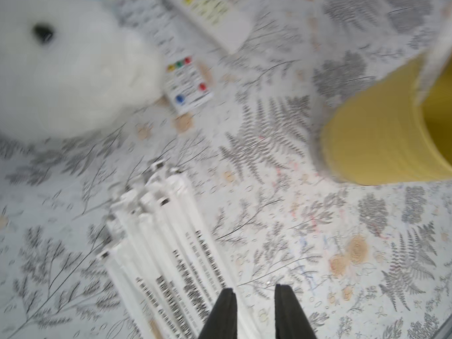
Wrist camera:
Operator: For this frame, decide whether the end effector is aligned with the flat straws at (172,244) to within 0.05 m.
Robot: No.
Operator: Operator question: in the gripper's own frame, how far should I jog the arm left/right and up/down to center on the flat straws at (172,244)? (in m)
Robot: Left 0.085 m, then down 0.084 m.
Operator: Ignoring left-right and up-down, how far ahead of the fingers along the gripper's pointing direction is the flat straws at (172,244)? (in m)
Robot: 0.114 m.
